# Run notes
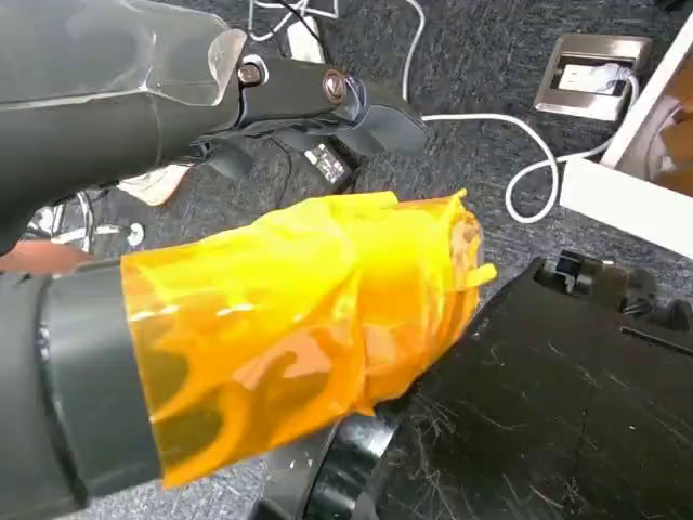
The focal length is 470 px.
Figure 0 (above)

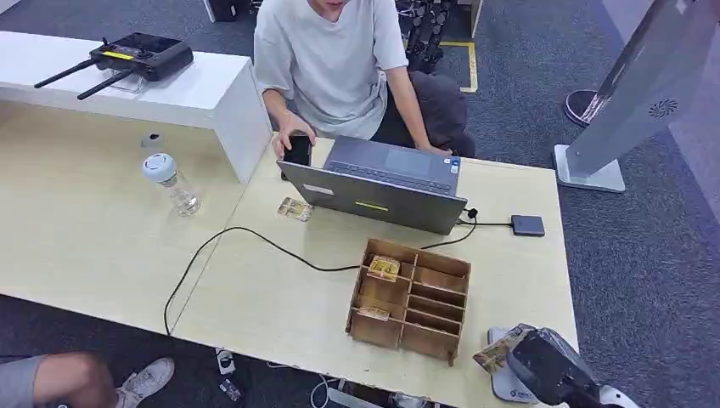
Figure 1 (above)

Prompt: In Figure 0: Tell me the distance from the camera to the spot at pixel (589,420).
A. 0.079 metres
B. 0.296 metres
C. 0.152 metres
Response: C. 0.152 metres

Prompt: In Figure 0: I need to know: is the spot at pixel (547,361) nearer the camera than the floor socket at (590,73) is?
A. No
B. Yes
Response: B. Yes

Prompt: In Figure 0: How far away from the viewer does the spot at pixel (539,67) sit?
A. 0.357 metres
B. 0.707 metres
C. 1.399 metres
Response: B. 0.707 metres

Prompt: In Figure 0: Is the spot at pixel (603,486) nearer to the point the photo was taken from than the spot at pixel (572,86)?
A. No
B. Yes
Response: B. Yes

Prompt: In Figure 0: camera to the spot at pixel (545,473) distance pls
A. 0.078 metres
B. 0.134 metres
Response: B. 0.134 metres

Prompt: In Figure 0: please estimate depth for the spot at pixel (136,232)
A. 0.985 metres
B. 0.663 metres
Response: A. 0.985 metres

